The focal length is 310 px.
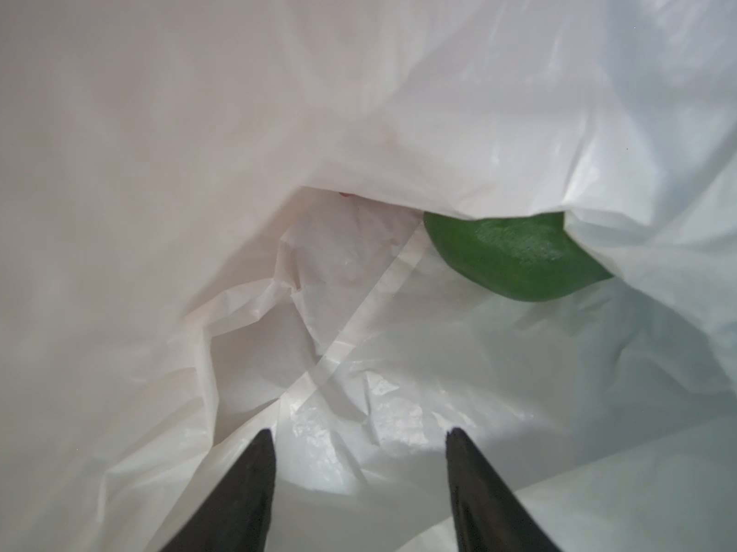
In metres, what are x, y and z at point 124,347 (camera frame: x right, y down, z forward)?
(-0.201, 0.055, 0.252)

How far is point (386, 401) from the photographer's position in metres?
0.190

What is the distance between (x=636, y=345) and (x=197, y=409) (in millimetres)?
270

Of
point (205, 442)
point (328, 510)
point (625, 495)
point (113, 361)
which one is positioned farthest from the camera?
point (113, 361)

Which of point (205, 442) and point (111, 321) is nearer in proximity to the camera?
point (205, 442)

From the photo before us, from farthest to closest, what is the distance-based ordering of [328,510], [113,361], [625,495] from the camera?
[113,361] > [328,510] > [625,495]

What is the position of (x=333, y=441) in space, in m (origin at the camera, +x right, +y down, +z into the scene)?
(-0.022, 0.096, 0.194)

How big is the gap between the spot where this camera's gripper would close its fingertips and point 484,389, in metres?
0.106

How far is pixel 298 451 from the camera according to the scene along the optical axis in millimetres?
197

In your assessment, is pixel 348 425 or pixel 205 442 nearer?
pixel 348 425

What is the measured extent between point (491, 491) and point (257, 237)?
21.4cm

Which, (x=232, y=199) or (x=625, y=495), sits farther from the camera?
(x=232, y=199)

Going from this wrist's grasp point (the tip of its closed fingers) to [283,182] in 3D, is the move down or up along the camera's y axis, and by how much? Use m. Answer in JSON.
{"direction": "up", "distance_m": 0.118}

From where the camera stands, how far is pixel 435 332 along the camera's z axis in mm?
190

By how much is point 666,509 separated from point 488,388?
87 millimetres

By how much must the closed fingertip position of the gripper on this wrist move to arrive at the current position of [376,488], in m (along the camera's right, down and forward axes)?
(0.006, 0.066, 0.087)

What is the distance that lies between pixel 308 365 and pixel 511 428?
12.5 cm

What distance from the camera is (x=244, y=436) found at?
0.209 m

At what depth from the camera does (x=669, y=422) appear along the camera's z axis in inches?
6.02

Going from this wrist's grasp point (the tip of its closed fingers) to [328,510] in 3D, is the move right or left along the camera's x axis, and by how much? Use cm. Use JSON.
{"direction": "left", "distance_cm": 2.2}

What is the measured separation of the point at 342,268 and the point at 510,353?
0.373 feet

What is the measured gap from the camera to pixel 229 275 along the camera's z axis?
0.236m

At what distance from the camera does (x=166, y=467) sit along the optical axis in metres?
0.219

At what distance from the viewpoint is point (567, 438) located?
16.3cm

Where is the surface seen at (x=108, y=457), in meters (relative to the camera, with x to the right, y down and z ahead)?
(-0.198, 0.129, 0.233)

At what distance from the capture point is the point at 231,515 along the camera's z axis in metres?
0.066

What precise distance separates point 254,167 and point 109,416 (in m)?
0.218
